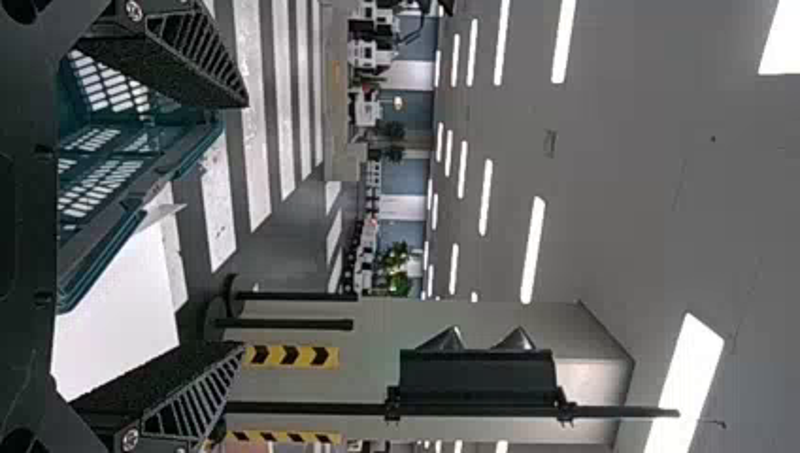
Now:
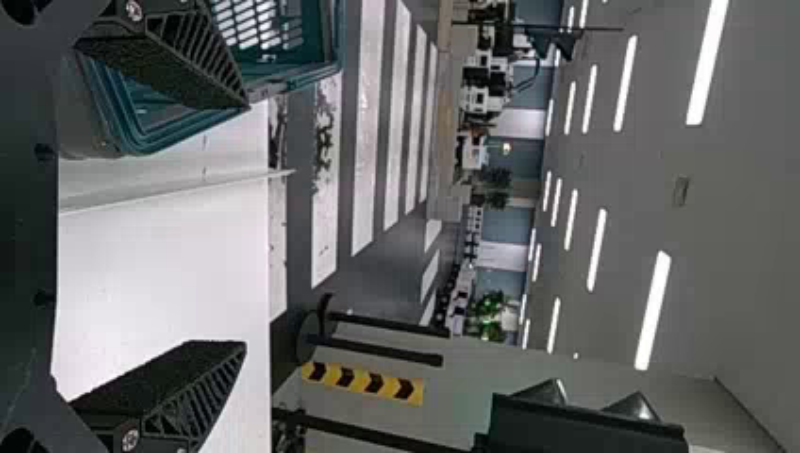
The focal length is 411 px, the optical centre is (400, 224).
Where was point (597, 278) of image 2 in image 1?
[487, 223]
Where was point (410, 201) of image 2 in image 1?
[306, 165]
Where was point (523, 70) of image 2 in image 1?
[409, 20]
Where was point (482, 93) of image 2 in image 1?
[369, 47]
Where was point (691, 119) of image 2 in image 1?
[556, 77]
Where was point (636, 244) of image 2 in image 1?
[518, 191]
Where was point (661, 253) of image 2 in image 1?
[537, 199]
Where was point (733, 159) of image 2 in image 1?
[587, 115]
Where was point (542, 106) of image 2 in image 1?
[430, 57]
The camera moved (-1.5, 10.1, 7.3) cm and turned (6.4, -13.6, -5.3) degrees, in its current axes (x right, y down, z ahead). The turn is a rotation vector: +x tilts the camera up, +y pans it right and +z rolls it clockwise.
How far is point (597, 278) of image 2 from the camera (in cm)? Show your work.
Same point in image 1: (487, 223)
Lens distortion: small
Corrected for the turn = (487, 223) rotated by (-6.4, 13.6, 5.3) degrees = (595, 285)
Shift in y = 285 - 278 = 7 px, too small to triangulate
Depth ~ 596.0 cm
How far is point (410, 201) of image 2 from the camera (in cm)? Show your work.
Same point in image 1: (306, 165)
Lens distortion: small
Corrected for the turn = (306, 165) rotated by (-6.4, 13.6, 5.3) degrees = (409, 209)
Shift in y = 209 - 201 = 8 px, too small to triangulate
Depth ~ 539.6 cm
